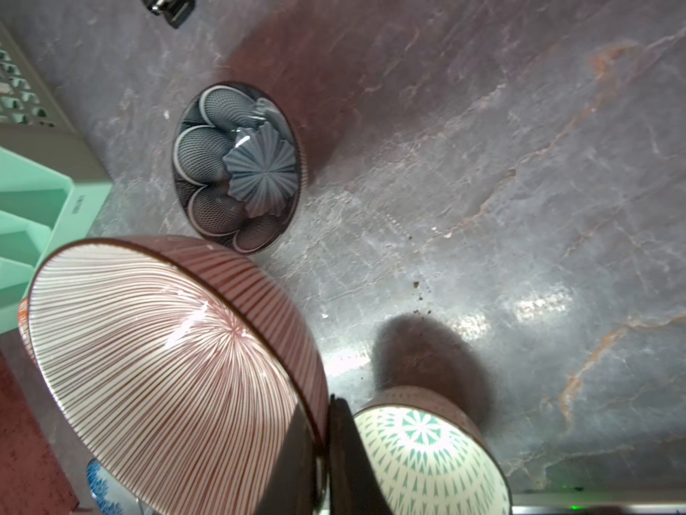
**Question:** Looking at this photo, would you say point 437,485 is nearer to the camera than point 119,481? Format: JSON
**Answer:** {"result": false}

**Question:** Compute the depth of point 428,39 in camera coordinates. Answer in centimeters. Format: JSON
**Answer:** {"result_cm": 19.9}

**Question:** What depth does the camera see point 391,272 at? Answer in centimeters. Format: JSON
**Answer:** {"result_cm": 24.6}

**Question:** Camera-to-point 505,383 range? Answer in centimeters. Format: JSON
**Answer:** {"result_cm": 23.9}

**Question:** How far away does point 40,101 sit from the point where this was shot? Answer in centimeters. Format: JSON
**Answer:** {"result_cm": 30.3}

